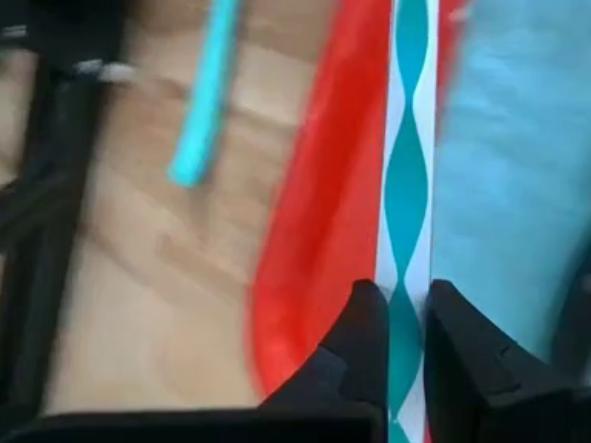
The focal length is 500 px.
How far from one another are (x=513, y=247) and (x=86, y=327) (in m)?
0.314

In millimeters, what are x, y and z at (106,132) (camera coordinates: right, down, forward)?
(-124, -59, 346)

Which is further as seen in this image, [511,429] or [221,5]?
[221,5]

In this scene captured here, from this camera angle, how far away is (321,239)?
0.736 ft

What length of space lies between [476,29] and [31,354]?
0.394 meters

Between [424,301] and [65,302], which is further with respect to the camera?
[65,302]

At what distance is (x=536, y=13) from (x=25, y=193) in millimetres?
319

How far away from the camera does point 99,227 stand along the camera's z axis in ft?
1.172

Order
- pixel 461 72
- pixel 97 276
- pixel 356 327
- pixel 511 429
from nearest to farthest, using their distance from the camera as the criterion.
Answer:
pixel 511 429 → pixel 356 327 → pixel 461 72 → pixel 97 276

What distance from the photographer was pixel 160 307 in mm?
315

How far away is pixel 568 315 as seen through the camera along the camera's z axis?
155 mm

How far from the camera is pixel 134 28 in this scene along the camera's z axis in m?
0.321

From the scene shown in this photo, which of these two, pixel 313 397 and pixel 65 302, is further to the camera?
pixel 65 302

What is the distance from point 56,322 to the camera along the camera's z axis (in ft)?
1.317

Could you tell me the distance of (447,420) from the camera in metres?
0.070

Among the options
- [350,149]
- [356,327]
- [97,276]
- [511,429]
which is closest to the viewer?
[511,429]

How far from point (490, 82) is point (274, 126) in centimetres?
11.1

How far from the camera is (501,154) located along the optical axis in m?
0.167

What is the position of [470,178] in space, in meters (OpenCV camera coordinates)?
(0.064, -0.016, 0.174)

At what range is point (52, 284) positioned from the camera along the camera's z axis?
385 mm

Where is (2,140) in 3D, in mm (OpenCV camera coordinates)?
(-244, -69, 446)

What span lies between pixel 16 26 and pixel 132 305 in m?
0.206

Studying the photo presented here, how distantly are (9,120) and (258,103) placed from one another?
0.930 feet
